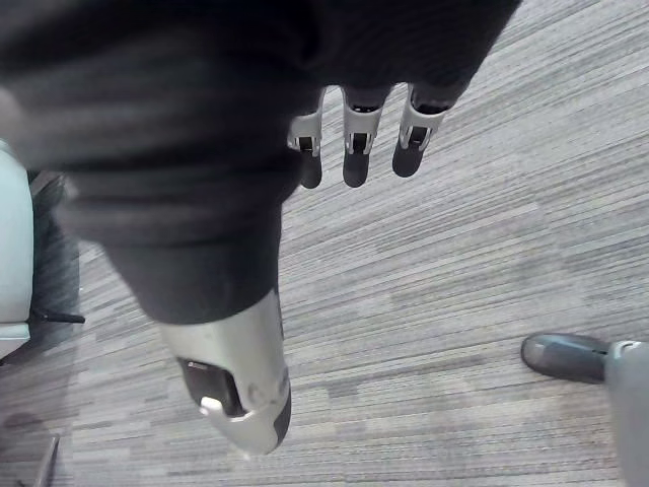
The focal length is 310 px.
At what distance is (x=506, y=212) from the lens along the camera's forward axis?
1.763 feet

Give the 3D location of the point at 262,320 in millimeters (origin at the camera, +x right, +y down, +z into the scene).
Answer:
(-12, 14, 65)

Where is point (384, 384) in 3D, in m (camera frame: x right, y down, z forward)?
(0.127, 0.244, 0.576)

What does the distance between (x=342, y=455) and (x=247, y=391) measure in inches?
24.79

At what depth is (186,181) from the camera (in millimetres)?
45

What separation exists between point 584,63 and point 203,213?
76.8 cm

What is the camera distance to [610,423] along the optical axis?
0.422m

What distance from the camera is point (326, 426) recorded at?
24.10 inches

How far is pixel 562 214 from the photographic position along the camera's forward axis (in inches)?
19.69

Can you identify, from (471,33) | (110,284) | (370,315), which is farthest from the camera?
(110,284)

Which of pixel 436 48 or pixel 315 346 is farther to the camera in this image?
pixel 315 346

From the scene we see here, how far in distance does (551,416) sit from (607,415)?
71 millimetres

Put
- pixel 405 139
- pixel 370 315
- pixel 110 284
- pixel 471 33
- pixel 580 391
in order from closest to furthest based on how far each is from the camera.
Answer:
pixel 471 33 → pixel 405 139 → pixel 580 391 → pixel 370 315 → pixel 110 284

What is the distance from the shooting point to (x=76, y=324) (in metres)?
1.102

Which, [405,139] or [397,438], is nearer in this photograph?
[405,139]

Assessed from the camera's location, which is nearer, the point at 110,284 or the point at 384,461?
the point at 384,461

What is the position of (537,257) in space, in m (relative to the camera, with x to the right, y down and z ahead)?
(0.364, 0.003, 0.504)

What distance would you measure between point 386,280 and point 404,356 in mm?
147

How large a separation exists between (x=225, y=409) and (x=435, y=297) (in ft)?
1.804

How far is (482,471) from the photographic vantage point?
18.89 inches

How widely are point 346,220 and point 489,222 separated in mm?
280

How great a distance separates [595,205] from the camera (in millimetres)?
483

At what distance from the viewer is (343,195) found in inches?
27.64
